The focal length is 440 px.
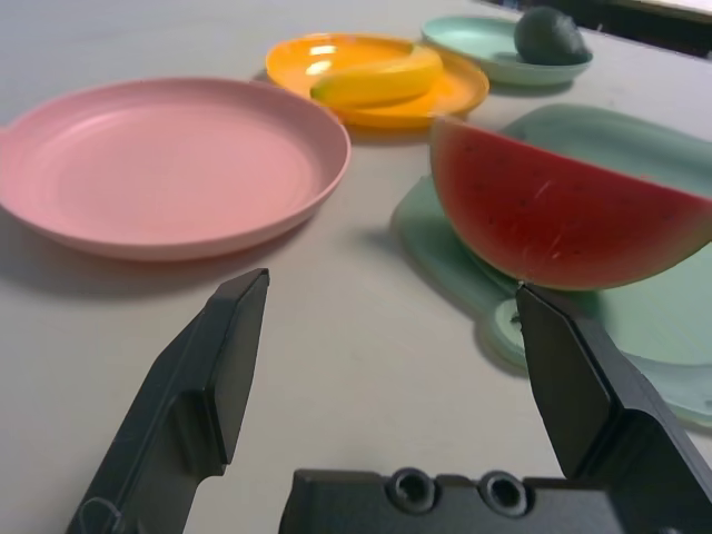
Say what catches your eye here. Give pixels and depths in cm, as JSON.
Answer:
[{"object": "avocado", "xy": [550, 35], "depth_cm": 49.9}]

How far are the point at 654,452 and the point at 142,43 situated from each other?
1.758 ft

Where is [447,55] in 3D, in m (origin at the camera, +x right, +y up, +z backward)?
(0.096, 0.225, -0.457)

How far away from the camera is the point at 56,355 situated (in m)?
0.181

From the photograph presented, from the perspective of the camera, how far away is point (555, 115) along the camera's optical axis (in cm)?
40.8

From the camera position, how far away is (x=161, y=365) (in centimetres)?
8.3

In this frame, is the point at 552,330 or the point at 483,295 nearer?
the point at 552,330

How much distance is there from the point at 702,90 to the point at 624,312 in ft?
1.516

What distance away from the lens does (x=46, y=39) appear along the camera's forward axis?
0.436 metres

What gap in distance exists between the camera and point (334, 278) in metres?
0.229

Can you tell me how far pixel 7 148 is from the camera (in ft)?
0.795

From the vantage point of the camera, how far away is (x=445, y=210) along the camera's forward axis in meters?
0.231

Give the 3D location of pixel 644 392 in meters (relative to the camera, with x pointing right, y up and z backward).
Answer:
(0.053, -0.023, -0.080)

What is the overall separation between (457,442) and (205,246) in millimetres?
137

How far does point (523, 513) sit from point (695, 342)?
0.202m

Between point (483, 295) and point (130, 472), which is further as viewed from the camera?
point (483, 295)

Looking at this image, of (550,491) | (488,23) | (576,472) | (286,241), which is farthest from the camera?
(488,23)

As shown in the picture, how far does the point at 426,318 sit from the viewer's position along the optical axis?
21.3 cm
